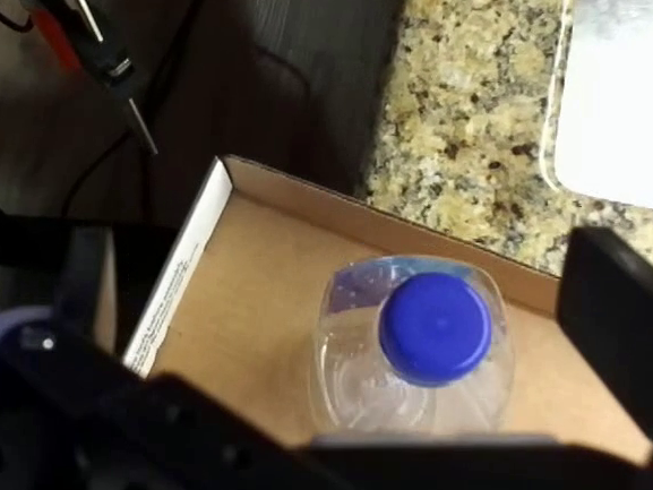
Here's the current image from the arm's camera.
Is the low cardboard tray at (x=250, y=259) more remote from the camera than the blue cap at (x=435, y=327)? yep
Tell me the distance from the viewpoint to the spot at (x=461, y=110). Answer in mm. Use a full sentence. The camera is separated from the spot at (x=461, y=110) by 463 mm.
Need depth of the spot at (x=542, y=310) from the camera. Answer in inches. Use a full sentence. The spot at (x=542, y=310) lies at roughly 16.9 in from the camera.
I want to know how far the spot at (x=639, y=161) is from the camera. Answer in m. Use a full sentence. The z-distance from the camera to the spot at (x=639, y=161) is 0.630 m.
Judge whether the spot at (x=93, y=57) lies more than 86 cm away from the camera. nope
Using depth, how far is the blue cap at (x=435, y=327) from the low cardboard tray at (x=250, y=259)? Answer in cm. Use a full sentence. The estimated distance from the low cardboard tray at (x=250, y=259) to the blue cap at (x=435, y=327) is 19.7 cm.
